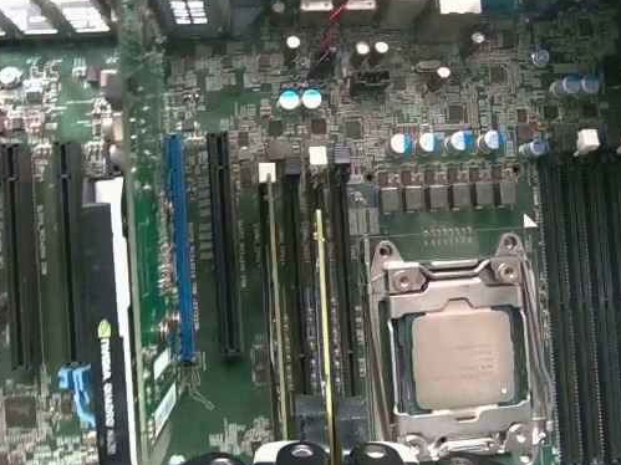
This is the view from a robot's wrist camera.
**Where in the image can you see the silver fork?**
The camera can't see the silver fork from here.

**Find the depth of the green motherboard located at (437,136). Roughly is fine.**
9 in

